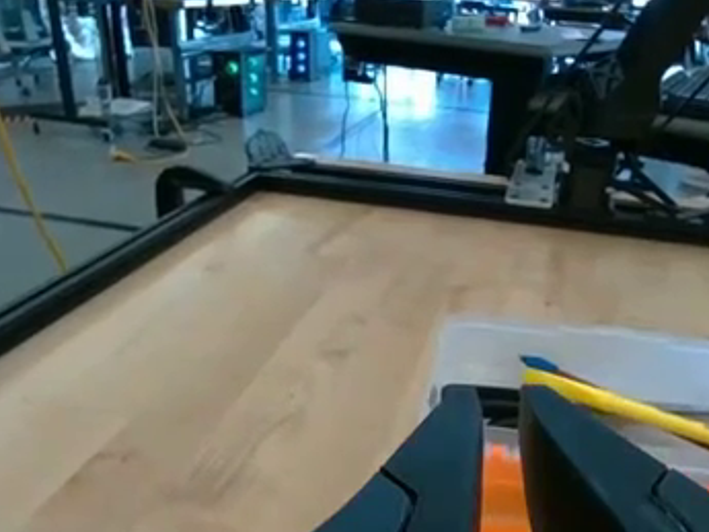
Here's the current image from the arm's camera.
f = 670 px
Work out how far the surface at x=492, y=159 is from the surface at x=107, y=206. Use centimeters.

Around 257.9 cm

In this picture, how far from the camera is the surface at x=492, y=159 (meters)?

Around 1.217 m

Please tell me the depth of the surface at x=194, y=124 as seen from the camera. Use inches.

Around 185.5 in

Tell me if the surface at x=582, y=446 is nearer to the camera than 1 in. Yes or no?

No

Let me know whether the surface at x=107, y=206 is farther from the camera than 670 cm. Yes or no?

No

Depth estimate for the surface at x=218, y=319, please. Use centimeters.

Around 50.8 cm

